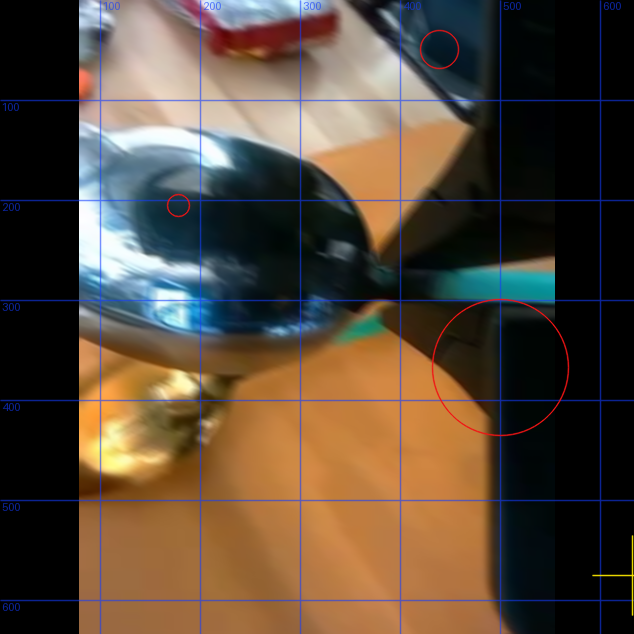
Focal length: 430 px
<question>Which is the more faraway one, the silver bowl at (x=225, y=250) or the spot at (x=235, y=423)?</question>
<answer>the spot at (x=235, y=423)</answer>
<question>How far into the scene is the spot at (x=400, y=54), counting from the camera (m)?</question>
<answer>0.375 metres</answer>
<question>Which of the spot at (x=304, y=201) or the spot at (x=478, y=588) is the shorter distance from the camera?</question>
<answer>the spot at (x=304, y=201)</answer>
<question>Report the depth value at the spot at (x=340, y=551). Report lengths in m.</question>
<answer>0.152 metres</answer>
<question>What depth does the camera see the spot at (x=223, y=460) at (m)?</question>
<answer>0.154 metres</answer>
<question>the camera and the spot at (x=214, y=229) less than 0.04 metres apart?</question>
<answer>no</answer>
